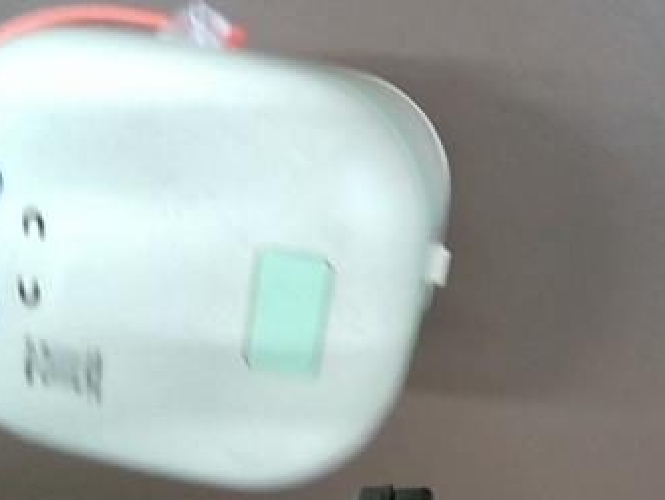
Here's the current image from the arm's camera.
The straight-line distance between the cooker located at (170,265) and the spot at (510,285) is 21.8 cm.
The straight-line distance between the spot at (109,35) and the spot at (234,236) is 8.4 cm.
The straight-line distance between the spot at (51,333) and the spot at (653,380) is 31.4 cm.
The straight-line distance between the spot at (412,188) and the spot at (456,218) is 16.7 cm.
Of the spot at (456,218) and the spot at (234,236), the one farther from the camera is the spot at (456,218).
